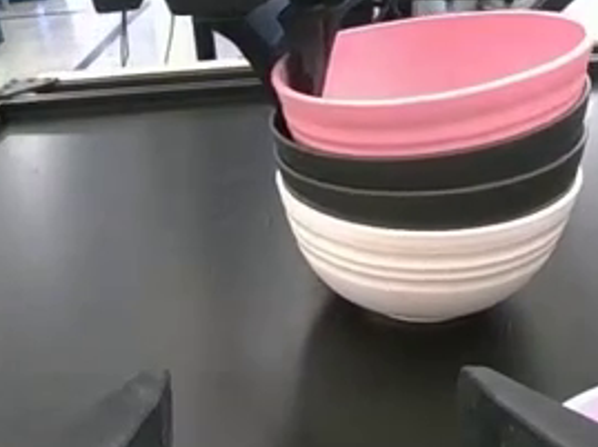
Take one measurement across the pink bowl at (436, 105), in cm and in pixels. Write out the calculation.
Physical span ≈ 12.5 cm
Edges: (280, 100), (586, 69)
Span in the image = √((586 - 280)² + (100 - 69)²) = 308 px
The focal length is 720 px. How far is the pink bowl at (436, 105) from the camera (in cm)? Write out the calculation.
Distance from the camera = focal length × physical span / span in the image = 720 × 12.5 / 308 = 29.2 cm
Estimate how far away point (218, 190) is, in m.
0.553
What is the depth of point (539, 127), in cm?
28.8
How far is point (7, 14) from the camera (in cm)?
536.0
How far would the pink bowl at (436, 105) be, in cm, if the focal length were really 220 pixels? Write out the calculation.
Distance from the camera = focal length × physical span / span in the image = 220 × 12.5 / 308 = 8.9 cm
